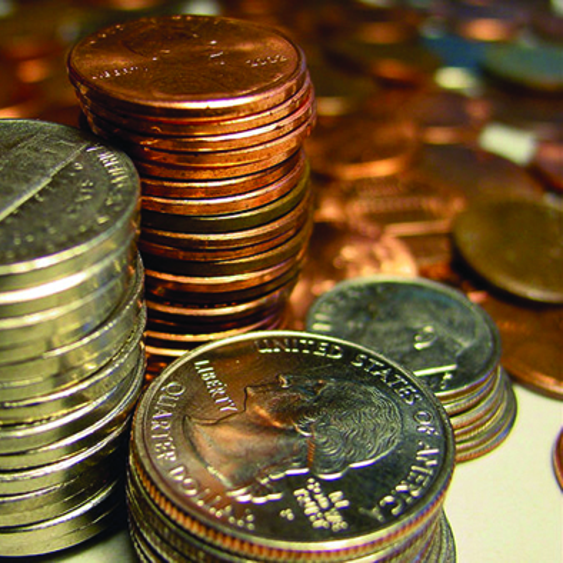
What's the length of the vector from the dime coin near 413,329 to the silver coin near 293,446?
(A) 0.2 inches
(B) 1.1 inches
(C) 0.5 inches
B
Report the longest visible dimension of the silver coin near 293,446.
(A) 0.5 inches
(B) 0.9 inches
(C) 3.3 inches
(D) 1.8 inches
B
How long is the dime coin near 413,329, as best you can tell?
0.7 inches
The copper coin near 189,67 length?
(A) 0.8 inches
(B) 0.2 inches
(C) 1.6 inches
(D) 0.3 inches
A
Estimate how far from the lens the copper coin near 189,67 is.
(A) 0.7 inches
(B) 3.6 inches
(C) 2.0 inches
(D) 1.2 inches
B
